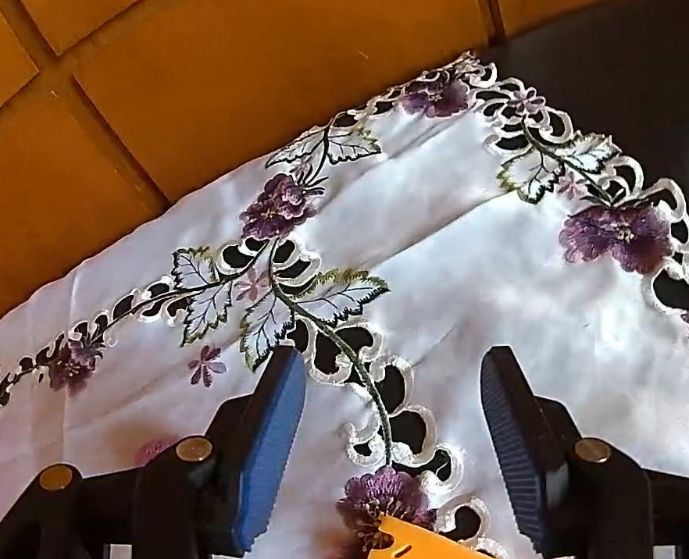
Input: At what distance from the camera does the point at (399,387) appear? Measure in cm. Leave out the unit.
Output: 23.1
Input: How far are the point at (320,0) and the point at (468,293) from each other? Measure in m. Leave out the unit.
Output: 0.290
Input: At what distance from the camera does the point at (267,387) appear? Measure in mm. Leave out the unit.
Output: 104
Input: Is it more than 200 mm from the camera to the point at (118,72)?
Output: Yes
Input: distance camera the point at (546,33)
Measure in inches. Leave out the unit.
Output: 14.2
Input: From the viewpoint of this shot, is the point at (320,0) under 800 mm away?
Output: Yes
